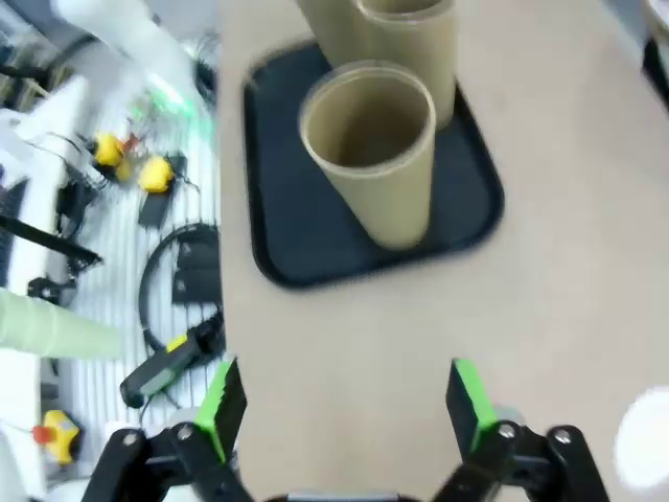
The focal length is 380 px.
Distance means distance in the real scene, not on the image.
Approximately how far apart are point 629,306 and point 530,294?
10.2 centimetres

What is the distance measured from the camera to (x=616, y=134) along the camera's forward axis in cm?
30.4

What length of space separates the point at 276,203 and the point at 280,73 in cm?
21.4

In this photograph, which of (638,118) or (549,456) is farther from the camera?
(638,118)

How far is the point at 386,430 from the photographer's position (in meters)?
0.316

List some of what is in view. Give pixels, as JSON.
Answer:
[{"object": "coaster", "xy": [643, 440]}]

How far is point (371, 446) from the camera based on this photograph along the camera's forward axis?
316mm

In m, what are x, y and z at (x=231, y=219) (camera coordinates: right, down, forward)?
(-0.114, -0.053, 0.458)

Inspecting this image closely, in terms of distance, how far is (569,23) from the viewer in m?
0.350

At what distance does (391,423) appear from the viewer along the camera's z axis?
316 millimetres

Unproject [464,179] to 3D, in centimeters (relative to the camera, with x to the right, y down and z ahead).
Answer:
(14.0, -8.3, 35.6)

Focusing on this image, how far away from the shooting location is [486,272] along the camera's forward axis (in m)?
0.325

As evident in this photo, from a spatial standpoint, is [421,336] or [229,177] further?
[229,177]

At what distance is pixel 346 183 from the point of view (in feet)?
0.802

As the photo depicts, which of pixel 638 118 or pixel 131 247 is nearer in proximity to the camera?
pixel 638 118

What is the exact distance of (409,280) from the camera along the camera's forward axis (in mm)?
350

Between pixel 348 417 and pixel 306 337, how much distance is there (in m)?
0.089

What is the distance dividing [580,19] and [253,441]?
2.130 ft
